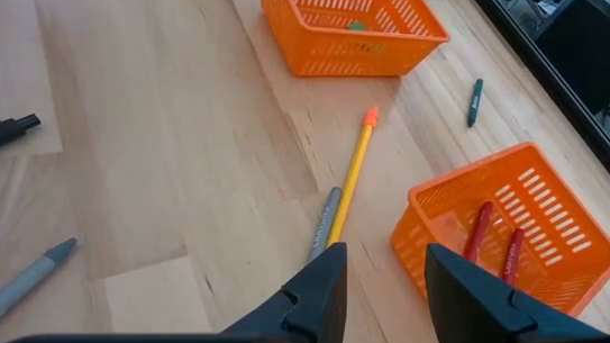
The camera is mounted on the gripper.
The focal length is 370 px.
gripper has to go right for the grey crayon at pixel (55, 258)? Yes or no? No
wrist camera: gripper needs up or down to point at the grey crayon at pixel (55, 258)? Down
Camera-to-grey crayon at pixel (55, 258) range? 0.171 m
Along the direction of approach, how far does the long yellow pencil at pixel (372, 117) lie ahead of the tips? 0.216 m
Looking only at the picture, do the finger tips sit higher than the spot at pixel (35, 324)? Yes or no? Yes
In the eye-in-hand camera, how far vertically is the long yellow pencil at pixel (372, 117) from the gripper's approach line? 0.008 m up
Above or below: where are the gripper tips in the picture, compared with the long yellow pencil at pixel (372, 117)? Below
